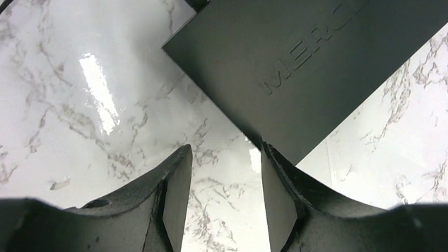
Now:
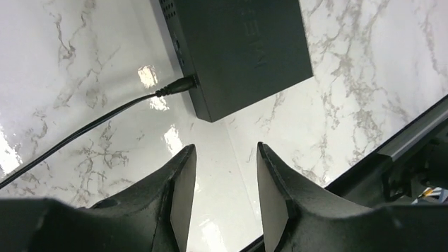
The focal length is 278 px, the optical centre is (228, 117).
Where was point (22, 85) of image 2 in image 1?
[130, 73]
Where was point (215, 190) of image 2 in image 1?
hidden
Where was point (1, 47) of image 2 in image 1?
[117, 35]
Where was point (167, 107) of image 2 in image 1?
hidden
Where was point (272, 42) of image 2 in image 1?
[407, 49]
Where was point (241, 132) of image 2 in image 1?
[342, 148]
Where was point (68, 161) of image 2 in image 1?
[161, 152]
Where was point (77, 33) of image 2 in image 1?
hidden
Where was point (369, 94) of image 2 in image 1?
out of view
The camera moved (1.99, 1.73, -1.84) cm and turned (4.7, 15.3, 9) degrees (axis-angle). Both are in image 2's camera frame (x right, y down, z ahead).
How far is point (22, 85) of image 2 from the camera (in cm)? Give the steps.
Same point in image 1: (130, 73)
Lens distortion: small
Without the rotation = (130, 73) rotated by (-4.7, -15.3, -9) degrees = (32, 116)
Parallax in y = 116 − 85 = 31 px
Pixels from centre = 116 − 117 = -1 px
Depth = (focal length × move down − pixels from centre × move ahead) / parallax = (278 × 1.73 − (-1) × (-1.84)) / 31 = (480.94 − 1.84) / 31 = 479.1 / 31 = 15.5 cm
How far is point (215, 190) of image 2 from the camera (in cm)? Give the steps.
Same point in image 1: hidden, so can't triangulate
Estimated depth ≈ 22.4 cm
